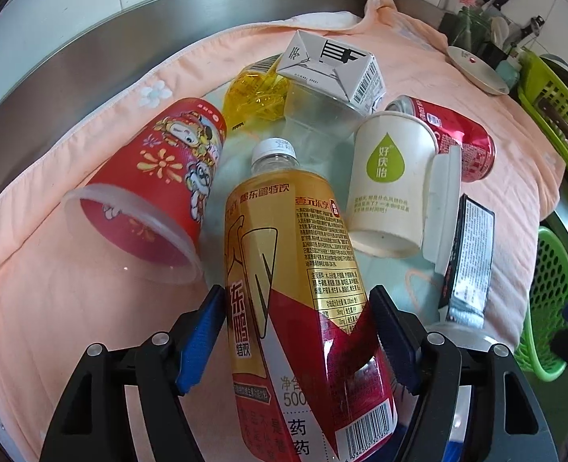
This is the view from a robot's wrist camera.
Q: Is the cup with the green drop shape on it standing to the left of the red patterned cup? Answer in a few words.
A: No, it's to the right.
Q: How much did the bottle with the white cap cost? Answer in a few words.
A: Can't tell from the photo.
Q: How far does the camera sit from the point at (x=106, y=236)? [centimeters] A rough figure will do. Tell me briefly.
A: In this image, the depth of the point at (x=106, y=236) is roughly 14 cm.
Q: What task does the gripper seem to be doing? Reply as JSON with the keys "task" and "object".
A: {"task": "grasping or holding an item among a cluster of containers", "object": "bottle with a shiny gold and red label and a white cap"}
